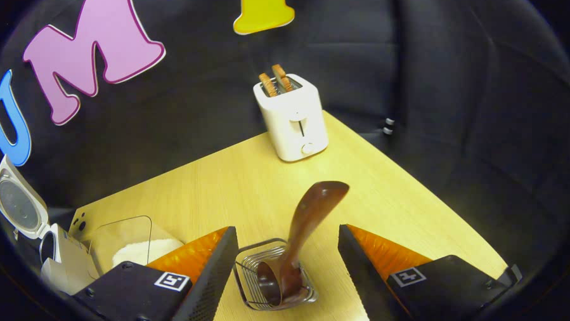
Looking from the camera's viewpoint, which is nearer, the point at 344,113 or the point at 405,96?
the point at 405,96

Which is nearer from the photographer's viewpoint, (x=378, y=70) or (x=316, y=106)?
(x=316, y=106)

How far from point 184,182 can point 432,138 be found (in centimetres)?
72.4

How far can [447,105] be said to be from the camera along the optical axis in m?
0.389

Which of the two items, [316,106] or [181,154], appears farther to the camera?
[181,154]

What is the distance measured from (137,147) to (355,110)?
66.9 centimetres

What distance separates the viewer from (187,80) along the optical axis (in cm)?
39.6

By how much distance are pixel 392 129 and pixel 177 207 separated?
71.3cm

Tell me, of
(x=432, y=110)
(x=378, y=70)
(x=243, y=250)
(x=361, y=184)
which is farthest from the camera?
(x=378, y=70)

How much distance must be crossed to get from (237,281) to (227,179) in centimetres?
28.1

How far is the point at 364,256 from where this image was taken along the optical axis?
9.8cm

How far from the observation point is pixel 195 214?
1.364ft

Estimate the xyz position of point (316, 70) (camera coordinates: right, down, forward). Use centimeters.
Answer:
(8.8, -28.0, 51.1)

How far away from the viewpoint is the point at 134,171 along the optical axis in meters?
0.510

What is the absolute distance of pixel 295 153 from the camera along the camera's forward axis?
454mm

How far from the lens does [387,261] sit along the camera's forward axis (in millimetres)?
88

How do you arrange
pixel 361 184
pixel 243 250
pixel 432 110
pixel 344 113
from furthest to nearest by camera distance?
pixel 344 113 → pixel 432 110 → pixel 361 184 → pixel 243 250

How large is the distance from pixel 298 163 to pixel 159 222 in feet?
1.249

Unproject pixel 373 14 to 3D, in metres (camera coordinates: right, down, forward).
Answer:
(0.242, -0.433, 0.374)

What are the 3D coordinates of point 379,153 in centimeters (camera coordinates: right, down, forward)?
(21.3, -1.5, 42.6)

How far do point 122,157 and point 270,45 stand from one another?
0.538 metres

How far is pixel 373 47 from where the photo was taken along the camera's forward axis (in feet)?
1.480

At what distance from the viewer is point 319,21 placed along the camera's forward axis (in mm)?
398
